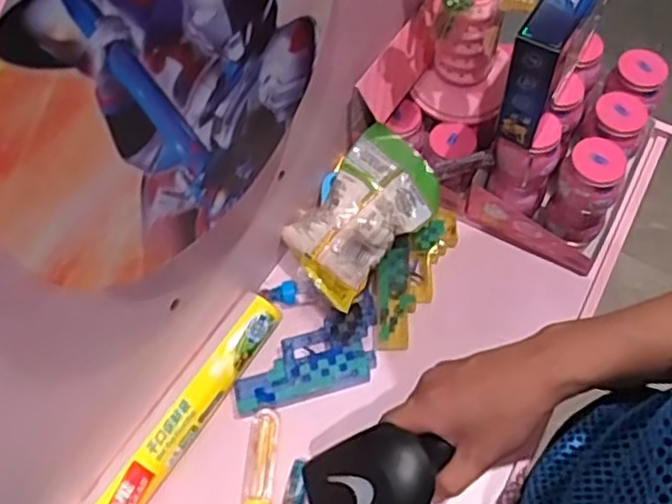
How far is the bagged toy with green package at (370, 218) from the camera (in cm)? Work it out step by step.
Endpoints: (417, 153), (306, 275)
Physical size: about 18.0 cm
Size in the image = sqrt((417 - 306)^2 + (275 - 153)^2) = 165 px
Focal length: about 670 px
Depth = focal length * physical size / size in the image = 670 * 18.0 / 165 = 73.1 cm
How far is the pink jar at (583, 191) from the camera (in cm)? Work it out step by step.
Endpoints: (610, 139), (560, 238)
Physical size: about 11.8 cm
Size in the image = sqrt((610 - 560)^2 + (238 - 139)^2) = 111 px
Depth = focal length * physical size / size in the image = 670 * 11.8 / 111 = 71.2 cm
